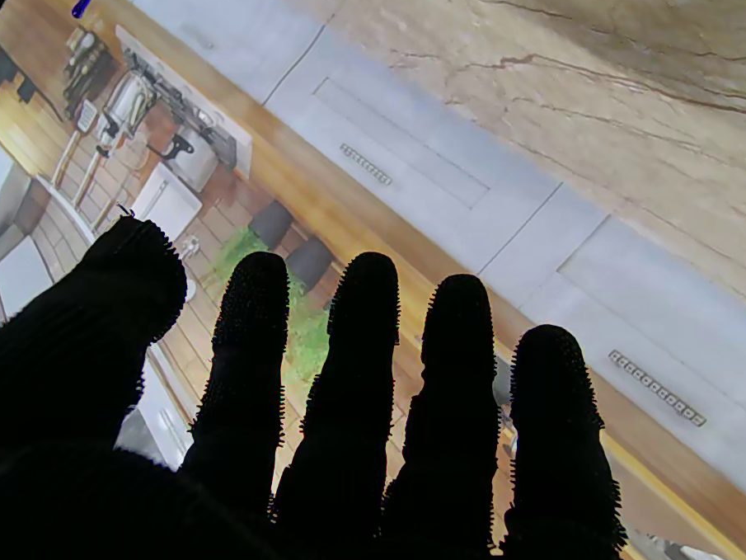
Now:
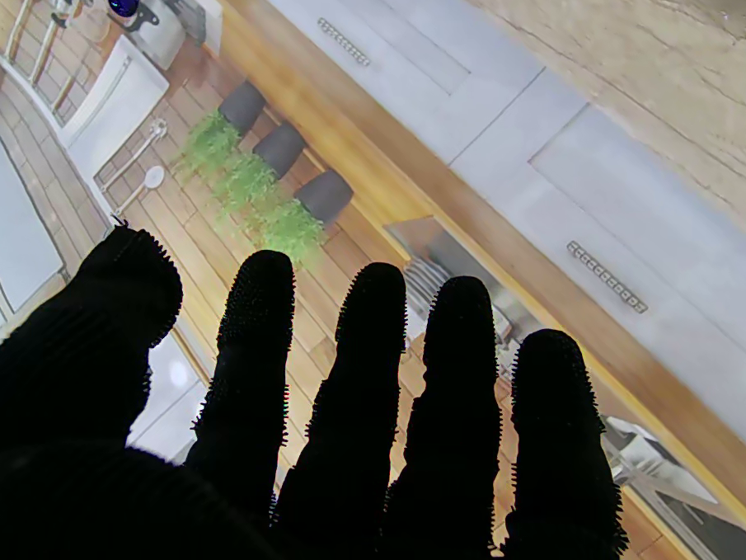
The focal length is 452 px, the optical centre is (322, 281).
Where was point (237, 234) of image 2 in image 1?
hidden
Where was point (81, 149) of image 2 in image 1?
hidden
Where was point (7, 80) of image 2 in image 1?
[52, 203]
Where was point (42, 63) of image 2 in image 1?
[85, 188]
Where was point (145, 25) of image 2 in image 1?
[181, 153]
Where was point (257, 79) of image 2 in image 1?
[285, 198]
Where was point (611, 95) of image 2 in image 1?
[635, 211]
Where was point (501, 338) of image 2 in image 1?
hidden
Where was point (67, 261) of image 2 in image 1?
hidden
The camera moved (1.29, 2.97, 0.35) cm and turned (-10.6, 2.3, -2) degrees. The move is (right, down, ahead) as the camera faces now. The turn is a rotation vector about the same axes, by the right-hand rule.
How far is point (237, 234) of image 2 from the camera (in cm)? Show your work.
In image 1: hidden, so can't triangulate
Depth ≈ 51.0 cm
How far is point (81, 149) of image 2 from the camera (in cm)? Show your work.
In image 1: hidden, so can't triangulate
Depth ≈ 62.9 cm
